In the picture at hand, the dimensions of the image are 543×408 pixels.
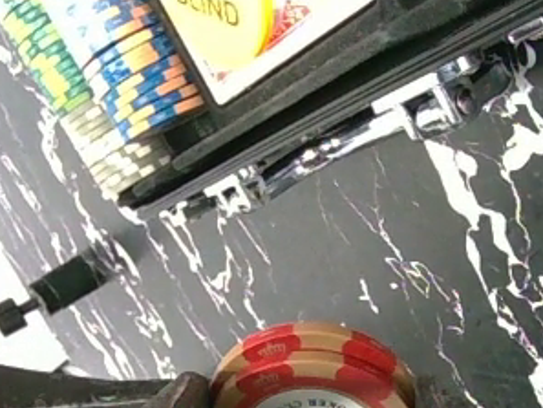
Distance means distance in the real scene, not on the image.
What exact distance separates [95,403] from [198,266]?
0.26m

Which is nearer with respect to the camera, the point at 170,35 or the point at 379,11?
the point at 379,11

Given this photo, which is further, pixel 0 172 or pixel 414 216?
pixel 0 172

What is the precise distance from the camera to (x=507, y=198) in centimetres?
22.9

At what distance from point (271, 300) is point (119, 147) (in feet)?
0.36

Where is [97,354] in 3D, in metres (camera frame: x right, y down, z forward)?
(-0.143, 0.126, 0.668)

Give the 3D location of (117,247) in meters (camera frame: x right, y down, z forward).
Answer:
(-0.093, 0.028, 0.500)

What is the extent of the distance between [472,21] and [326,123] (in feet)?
0.20

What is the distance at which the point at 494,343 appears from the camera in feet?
0.87

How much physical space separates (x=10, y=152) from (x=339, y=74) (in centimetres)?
42.2

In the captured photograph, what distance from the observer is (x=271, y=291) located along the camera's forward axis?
1.225 ft

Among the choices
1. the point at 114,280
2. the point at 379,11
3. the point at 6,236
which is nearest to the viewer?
the point at 379,11

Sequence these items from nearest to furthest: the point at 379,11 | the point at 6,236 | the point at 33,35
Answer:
the point at 379,11, the point at 33,35, the point at 6,236

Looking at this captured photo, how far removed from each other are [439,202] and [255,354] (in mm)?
130

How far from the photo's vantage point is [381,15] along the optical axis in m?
0.19

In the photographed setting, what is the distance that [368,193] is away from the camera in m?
0.28

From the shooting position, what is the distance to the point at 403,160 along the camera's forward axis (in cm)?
25.7

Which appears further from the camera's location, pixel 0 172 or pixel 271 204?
pixel 0 172

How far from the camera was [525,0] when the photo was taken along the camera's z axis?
149 mm

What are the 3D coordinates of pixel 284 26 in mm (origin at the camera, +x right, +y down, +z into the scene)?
(4, -46, 217)

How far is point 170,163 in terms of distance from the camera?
0.969 ft

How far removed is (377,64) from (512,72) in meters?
0.04

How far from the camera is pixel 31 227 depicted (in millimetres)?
621
